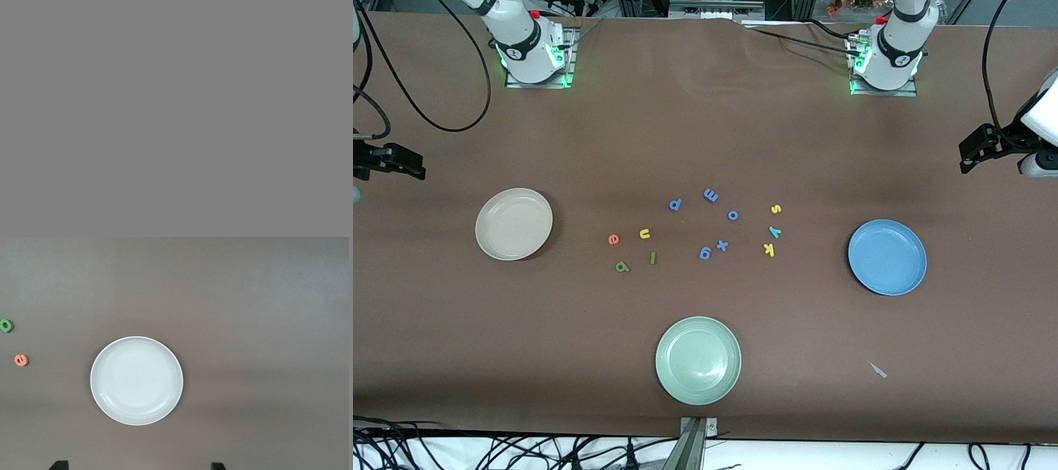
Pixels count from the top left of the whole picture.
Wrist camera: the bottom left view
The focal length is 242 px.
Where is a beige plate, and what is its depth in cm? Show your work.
Pixel: (137, 380)
Edges: (90, 380), (183, 380)
Apparent size = 183 − 90 = 93 px
Actual size ≈ 20.1 cm
Distance = focal length × actual size ÷ apparent size = 242 × 20.1 ÷ 93 = 52.3 cm
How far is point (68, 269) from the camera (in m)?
0.48
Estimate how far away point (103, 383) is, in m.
0.53
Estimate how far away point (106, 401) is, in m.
0.54
